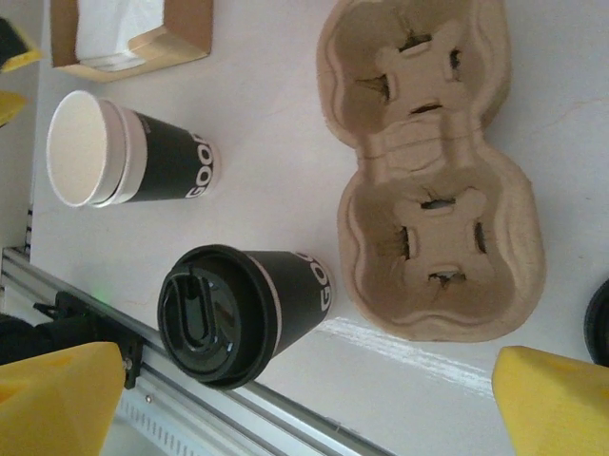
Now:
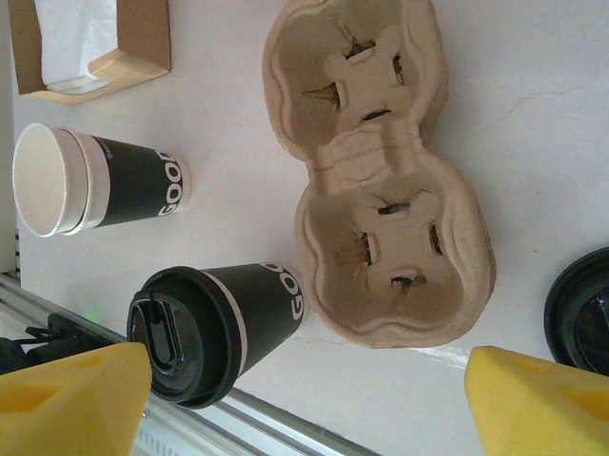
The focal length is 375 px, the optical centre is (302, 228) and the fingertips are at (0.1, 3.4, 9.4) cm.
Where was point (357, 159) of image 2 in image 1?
[412, 148]
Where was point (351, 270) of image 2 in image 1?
[390, 262]
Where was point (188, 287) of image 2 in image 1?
[228, 264]
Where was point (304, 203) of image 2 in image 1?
[350, 190]
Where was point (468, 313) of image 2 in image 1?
[519, 309]
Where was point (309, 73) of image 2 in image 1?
[362, 62]
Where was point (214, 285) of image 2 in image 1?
[253, 265]
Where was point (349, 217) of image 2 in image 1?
[391, 209]
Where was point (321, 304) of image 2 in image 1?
[359, 293]
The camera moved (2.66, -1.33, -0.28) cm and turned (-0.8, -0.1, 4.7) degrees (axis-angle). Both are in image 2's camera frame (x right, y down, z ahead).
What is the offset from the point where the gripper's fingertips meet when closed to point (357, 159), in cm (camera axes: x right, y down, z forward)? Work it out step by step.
In image 1: (412, 148)
Lens distortion: small
With the camera's turn undone = (412, 148) rotated by (0.8, 0.1, -4.7) degrees = (406, 134)
Disparity in x = 406 - 357 = 49 px
Pixels from centre = 406 - 302 = 104 px
Depth = (focal length · move right - pixels from centre · move ahead) / disparity = (375 · 2.66 - 104 · (-0.28)) / 49 = (997.5 - (-29.12)) / 49 = 1026.62 / 49 = 21.0 cm
Right of the camera = (x - centre x) · depth / focal length = (357 - 302) · 21.0 / 375 = 3.1 cm
Down from the camera = (y - centre y) · depth / focal length = (159 - 228) · 21.0 / 375 = -3.9 cm
From the fingertips = (right, down, depth) - fingertips = (3.1, -3.9, 21.0) - (0.1, 3.4, 9.4) = (3.0, -7.3, 11.6) cm
Between the fingers? no
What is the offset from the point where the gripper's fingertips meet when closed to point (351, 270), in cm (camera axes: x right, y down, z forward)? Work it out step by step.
In image 1: (390, 262)
Lens distortion: small
With the camera's turn undone = (390, 262) rotated by (0.8, 0.1, -4.7) degrees = (393, 249)
Disparity in x = 393 - 351 = 42 px
Pixels from centre = 393 - 302 = 91 px
Depth = (focal length · move right - pixels from centre · move ahead) / disparity = (375 · 2.66 - 91 · (-0.28)) / 42 = (997.5 - (-25.48)) / 42 = 1022.98 / 42 = 24.4 cm
Right of the camera = (x - centre x) · depth / focal length = (351 - 302) · 24.4 / 375 = 3.2 cm
Down from the camera = (y - centre y) · depth / focal length = (270 - 228) · 24.4 / 375 = 2.7 cm
From the fingertips = (right, down, depth) - fingertips = (3.2, 2.7, 24.4) - (0.1, 3.4, 9.4) = (3.1, -0.7, 15.0) cm
Between the fingers? no
